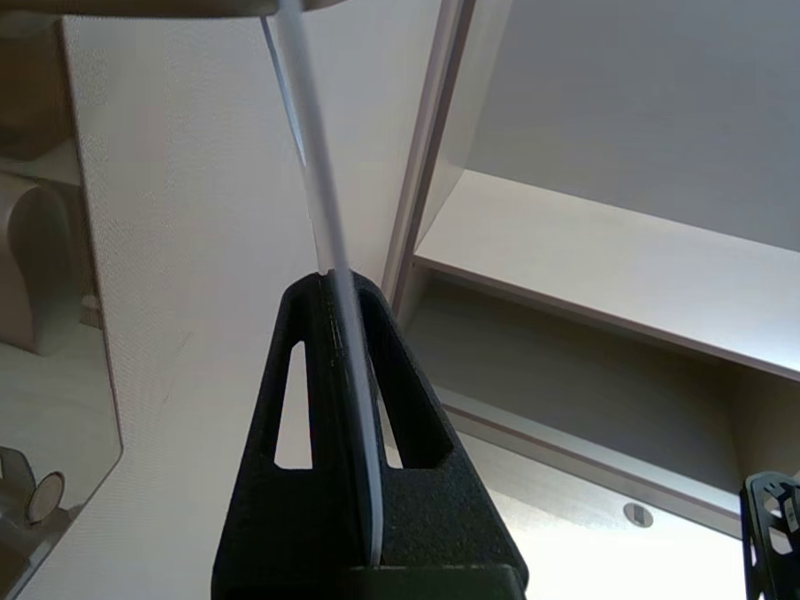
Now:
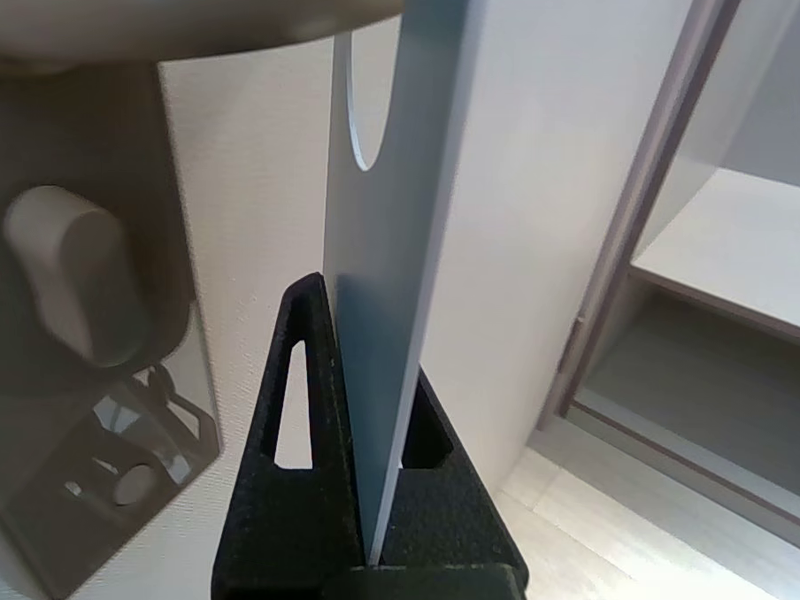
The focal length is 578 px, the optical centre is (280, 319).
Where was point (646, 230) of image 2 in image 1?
[422, 223]
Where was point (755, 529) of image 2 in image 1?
[528, 461]
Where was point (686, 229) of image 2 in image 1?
[450, 221]
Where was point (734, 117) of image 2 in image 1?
[471, 128]
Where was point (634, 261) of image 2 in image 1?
[415, 251]
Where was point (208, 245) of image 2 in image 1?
[98, 236]
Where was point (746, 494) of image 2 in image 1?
[518, 434]
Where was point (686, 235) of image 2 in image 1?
[450, 226]
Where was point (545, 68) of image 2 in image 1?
[348, 77]
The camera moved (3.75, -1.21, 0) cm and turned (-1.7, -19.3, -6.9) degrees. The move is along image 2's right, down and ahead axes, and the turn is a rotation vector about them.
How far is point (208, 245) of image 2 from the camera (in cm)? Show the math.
In image 1: (98, 236)
Lens distortion: small
Corrected for the turn = (98, 236) rotated by (1.7, 19.3, 6.9) degrees = (309, 213)
Parallax in x = 309 - 208 = 101 px
Pixels from centre = 309 - 280 = 29 px
Depth = (focal length * move right - pixels from centre * move ahead) / parallax = (578 * 3.75 - 29 * 0) / 101 = (2167.5 - 0) / 101 = 2167.5 / 101 = 21.5 cm
